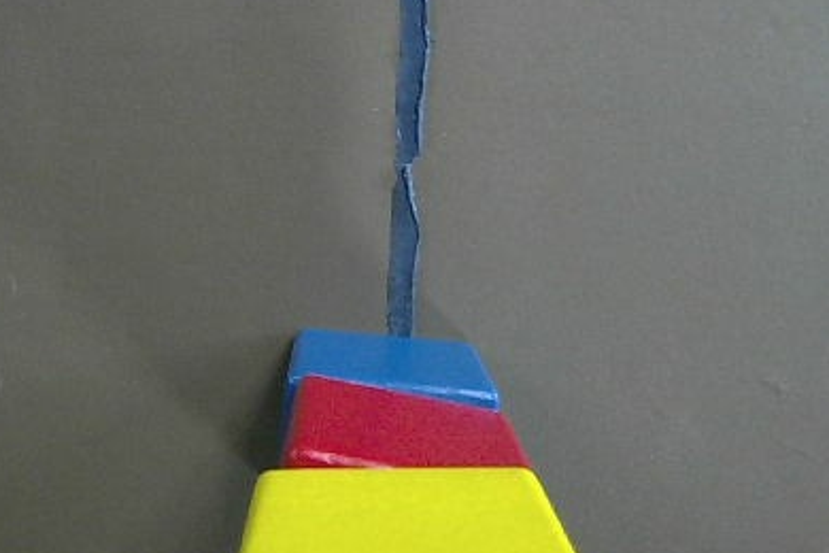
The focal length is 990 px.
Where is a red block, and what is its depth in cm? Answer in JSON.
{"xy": [347, 424], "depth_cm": 21.0}
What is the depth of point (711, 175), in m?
0.279
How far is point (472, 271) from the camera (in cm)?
28.0
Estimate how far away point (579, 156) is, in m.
0.279
